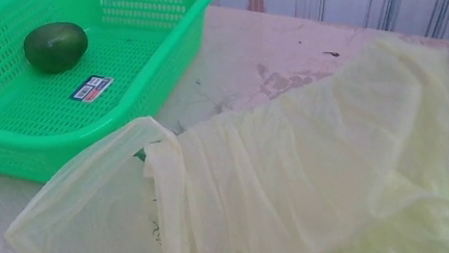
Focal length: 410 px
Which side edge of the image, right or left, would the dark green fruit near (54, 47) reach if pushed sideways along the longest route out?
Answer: right
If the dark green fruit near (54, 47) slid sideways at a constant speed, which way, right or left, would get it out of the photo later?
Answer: right
